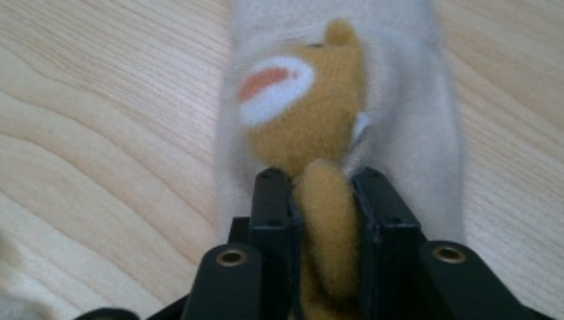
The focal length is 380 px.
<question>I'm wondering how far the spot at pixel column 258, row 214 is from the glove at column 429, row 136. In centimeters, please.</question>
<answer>Just about 6.0 cm.</answer>
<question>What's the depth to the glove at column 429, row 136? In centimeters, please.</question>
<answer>Depth: 10.8 cm.</answer>
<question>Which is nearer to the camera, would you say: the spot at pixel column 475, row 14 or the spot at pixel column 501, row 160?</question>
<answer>The spot at pixel column 501, row 160 sits closer.</answer>
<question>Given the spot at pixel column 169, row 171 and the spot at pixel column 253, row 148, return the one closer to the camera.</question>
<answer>It looks like the spot at pixel column 253, row 148 is nearer.</answer>
